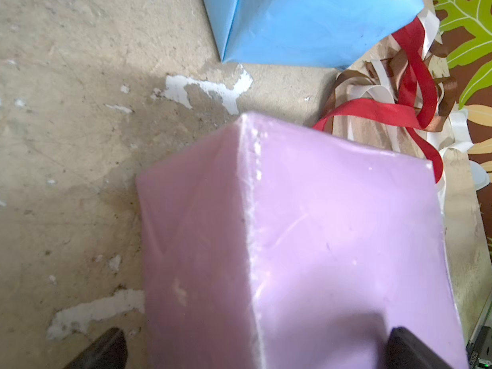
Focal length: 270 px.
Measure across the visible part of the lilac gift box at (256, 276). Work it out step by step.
True size ≈ 14.1 cm
Opposite edges: (144, 283), (445, 266)
Apparent size = sqrt((445 - 144)^2 + (283 - 266)^2) = 301 px
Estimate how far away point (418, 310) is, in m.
0.111
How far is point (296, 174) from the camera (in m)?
0.075
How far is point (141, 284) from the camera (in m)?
0.116
